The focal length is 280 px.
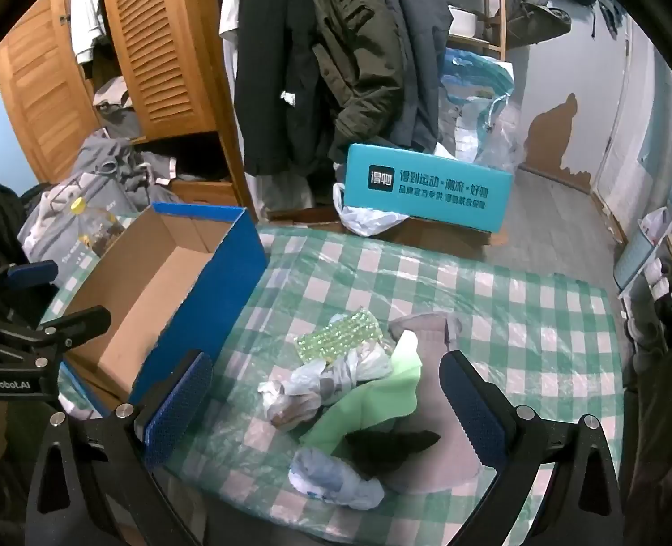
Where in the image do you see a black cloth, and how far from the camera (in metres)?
(395, 443), 0.215 metres

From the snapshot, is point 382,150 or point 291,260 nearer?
point 291,260

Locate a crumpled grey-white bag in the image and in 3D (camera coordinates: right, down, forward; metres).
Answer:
[319, 385], at (-0.015, 0.111, 0.259)

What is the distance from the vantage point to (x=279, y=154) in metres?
0.620

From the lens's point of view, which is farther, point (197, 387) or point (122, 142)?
point (122, 142)

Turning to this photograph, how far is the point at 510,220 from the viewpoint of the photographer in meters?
1.025

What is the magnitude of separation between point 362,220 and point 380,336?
299 mm

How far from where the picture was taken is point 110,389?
0.936 feet

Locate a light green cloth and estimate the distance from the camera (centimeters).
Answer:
[373,403], 24.6 centimeters

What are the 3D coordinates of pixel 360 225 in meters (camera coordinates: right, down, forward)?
(0.051, -0.100, 0.578)

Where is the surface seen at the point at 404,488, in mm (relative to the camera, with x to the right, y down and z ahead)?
(75, 226, 218)

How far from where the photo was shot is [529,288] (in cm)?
35.4

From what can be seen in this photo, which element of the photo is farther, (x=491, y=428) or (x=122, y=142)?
(x=122, y=142)

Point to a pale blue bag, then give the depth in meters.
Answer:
(337, 479), 0.195 meters

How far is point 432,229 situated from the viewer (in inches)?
22.71

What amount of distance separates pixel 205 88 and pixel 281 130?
29.7 centimetres

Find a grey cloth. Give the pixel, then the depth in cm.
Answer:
(427, 326), 29.6 cm

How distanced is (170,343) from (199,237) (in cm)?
23.8

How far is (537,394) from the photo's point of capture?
0.270 meters

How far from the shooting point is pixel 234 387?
11.49 inches

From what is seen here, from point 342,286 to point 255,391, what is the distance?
7.31 inches

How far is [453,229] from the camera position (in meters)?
0.565
